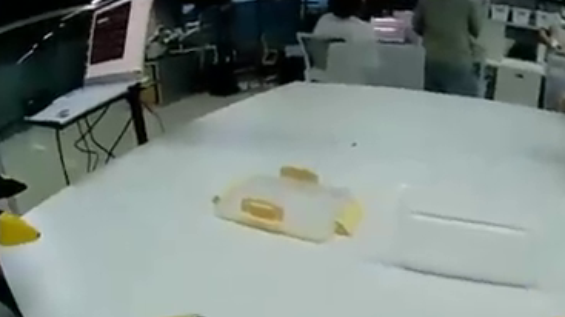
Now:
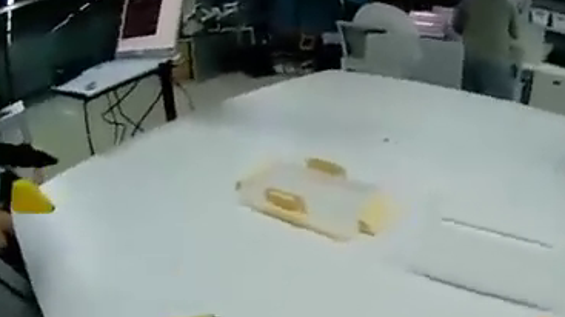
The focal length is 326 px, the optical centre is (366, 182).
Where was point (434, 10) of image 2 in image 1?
[395, 14]
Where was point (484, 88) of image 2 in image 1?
[446, 87]
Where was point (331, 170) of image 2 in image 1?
[305, 177]
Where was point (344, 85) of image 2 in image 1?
[310, 95]
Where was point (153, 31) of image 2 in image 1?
[120, 55]
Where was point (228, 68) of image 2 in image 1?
[194, 89]
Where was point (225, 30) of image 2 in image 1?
[188, 50]
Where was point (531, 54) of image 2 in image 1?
[493, 50]
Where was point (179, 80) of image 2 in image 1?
[147, 104]
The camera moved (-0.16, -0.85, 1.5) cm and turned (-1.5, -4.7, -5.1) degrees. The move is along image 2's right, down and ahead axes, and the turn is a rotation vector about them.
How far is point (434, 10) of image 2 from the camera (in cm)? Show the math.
Match in image 1: (395, 14)
Lens distortion: too large to triangulate
Depth ≈ 338.0 cm
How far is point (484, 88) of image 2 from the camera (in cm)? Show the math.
Match in image 1: (446, 87)
Lens distortion: too large to triangulate
Depth ≈ 263.3 cm
